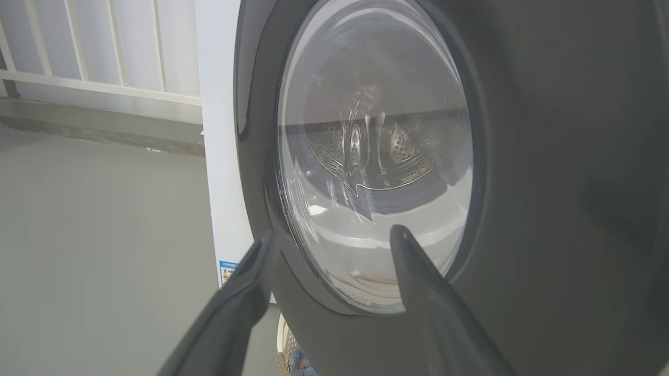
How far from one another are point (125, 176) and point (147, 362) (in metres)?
0.800

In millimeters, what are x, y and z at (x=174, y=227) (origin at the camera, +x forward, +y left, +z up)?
(852, 479, -119)

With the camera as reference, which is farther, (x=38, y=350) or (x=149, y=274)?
(x=149, y=274)

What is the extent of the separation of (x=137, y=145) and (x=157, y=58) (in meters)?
0.408

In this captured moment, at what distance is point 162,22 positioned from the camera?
108.3 centimetres

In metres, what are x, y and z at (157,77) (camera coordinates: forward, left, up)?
(1.197, 0.757, 0.472)

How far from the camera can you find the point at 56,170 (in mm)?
1034

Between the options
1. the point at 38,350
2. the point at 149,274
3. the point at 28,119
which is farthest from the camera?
the point at 28,119

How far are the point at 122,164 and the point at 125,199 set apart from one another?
0.938 feet

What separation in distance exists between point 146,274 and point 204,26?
59.8 cm

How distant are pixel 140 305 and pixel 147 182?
1.931 ft

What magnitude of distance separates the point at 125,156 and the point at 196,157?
0.940 ft

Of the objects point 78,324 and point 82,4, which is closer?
point 78,324

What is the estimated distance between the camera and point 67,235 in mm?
759

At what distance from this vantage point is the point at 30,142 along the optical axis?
119.6 cm

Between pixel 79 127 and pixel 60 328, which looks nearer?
pixel 60 328

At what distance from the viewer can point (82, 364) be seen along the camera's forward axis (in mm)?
488

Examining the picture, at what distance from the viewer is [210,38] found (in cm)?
38.7

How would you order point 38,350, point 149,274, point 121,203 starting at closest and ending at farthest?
point 38,350, point 149,274, point 121,203

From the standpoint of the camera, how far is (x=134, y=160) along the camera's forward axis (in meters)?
1.187

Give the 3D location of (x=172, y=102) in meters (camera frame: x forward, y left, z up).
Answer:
(1.319, 0.758, 0.402)

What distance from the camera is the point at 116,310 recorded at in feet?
1.944

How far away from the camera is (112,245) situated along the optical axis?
2.468 feet
